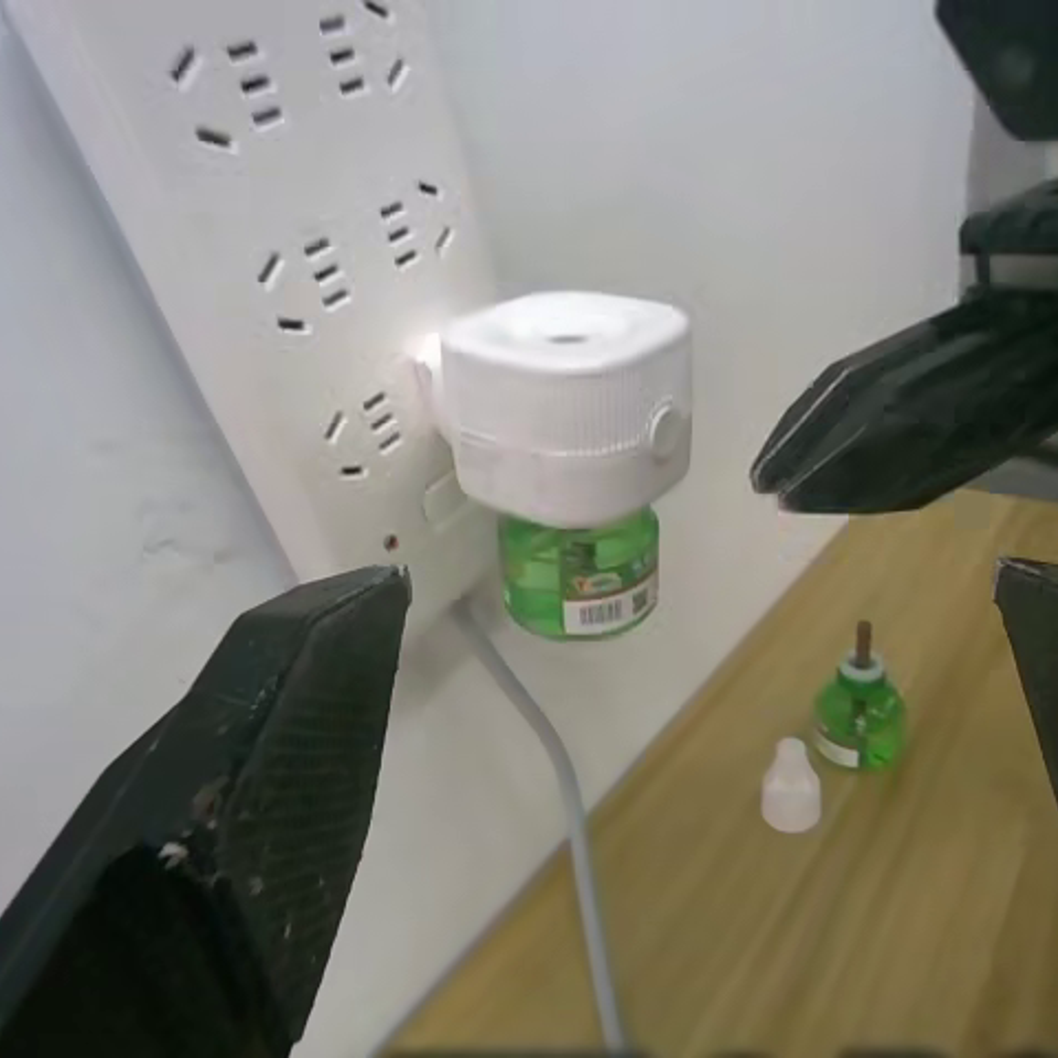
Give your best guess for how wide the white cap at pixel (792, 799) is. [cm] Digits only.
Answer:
2.5
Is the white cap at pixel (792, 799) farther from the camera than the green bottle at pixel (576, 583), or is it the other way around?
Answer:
white cap
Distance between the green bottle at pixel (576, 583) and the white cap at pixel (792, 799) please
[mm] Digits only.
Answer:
222
